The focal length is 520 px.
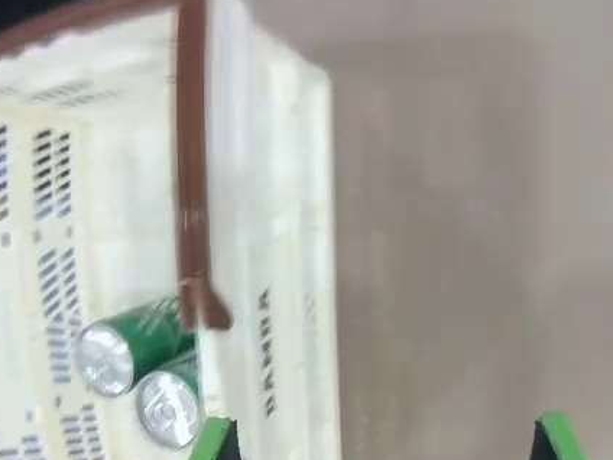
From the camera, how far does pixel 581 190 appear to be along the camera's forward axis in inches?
13.51

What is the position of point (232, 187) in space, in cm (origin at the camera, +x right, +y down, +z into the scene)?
(-3.4, -1.9, 23.6)

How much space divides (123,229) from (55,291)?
0.084 metres

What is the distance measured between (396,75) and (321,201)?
0.111 m

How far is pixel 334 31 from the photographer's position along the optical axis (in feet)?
1.287

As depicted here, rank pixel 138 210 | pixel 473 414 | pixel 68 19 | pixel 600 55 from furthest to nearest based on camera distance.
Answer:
pixel 138 210
pixel 473 414
pixel 600 55
pixel 68 19

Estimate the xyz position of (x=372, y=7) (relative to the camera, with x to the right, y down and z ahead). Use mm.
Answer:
(48, -173, 382)

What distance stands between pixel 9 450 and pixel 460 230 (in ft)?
1.308

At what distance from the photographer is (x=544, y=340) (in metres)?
0.357

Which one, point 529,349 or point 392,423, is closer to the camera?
point 529,349

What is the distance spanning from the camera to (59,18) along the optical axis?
0.230 m

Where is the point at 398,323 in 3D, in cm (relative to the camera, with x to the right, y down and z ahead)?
(7.0, 7.1, 39.1)

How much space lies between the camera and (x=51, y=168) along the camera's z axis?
0.428 meters

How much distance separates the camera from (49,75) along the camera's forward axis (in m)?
0.304

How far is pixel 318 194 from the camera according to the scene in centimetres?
38.2

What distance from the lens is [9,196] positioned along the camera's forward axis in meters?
0.379

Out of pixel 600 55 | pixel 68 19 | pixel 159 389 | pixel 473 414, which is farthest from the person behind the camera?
pixel 473 414

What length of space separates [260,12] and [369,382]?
31.4 cm

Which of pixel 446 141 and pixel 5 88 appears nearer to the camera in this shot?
pixel 5 88

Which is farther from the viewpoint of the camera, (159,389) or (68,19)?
(159,389)

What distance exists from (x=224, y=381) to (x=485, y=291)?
0.732ft

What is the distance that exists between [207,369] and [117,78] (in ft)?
0.717

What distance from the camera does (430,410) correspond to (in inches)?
15.24
